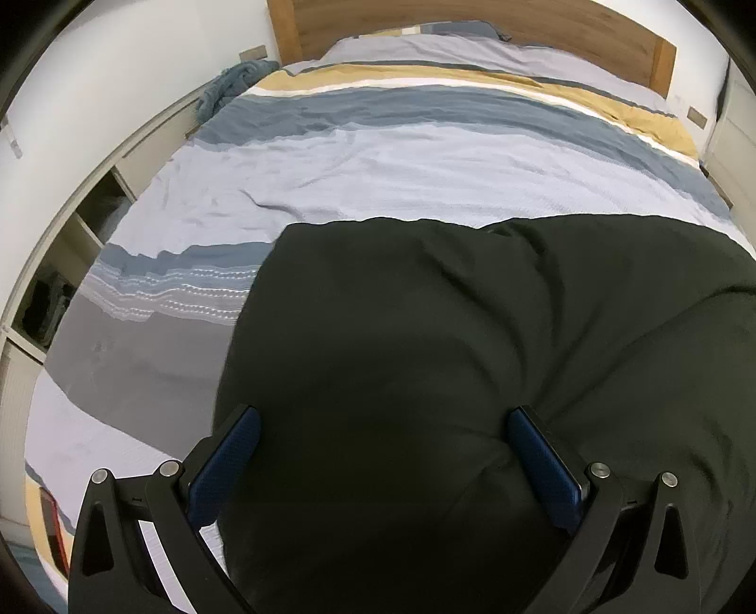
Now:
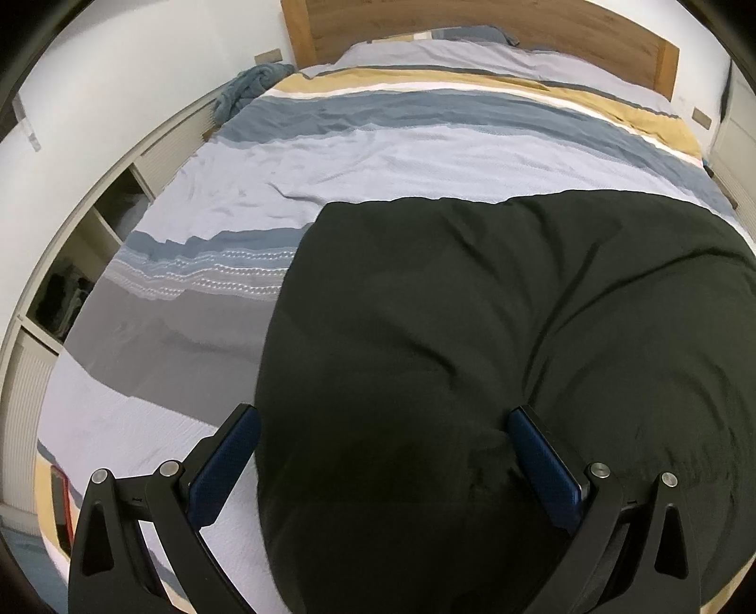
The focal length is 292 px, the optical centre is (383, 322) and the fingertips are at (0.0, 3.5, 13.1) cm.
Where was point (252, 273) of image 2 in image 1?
[220, 295]
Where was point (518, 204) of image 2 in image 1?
[511, 229]
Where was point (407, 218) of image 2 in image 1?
[380, 242]
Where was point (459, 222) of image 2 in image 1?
[442, 247]
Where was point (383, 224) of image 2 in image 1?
[352, 248]
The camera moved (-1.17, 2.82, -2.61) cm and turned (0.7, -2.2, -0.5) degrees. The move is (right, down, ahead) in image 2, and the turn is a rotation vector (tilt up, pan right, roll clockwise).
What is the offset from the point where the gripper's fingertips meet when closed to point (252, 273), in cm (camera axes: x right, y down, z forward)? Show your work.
In image 1: (220, 295)
Lens distortion: significant, but it mostly cancels in the depth
With the camera's turn undone = (220, 295) rotated by (-0.7, 2.2, 0.5) degrees = (235, 298)
Parallax in y = 298 − 273 = 25 px
Pixels from centre = 298 − 322 = -24 px
Depth = (focal length × move down − pixels from centre × move ahead) ÷ parallax = (292 × 2.82 − (-24) × (-2.61)) ÷ 25 = (823.44 − 62.64) ÷ 25 = 760.8 ÷ 25 = 30.4 cm
Right of the camera ≈ -14.9 cm
Down from the camera ≈ -5.5 cm
Offset = (right, down, depth) − fingertips = (-14.9, -5.5, 30.4) − (0.0, 3.5, 13.1) = (-14.9, -9.0, 17.3) cm
Between the fingers? no
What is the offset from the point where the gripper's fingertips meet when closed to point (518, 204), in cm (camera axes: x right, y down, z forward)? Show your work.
In image 1: (511, 229)
Lens distortion: too large to triangulate
Depth by eye ≈ 15.9 cm
Right of the camera ≈ 8.4 cm
Down from the camera ≈ -7.4 cm
Offset = (right, down, depth) − fingertips = (8.4, -7.4, 15.9) − (0.0, 3.5, 13.1) = (8.4, -10.9, 2.8) cm
Between the fingers? no
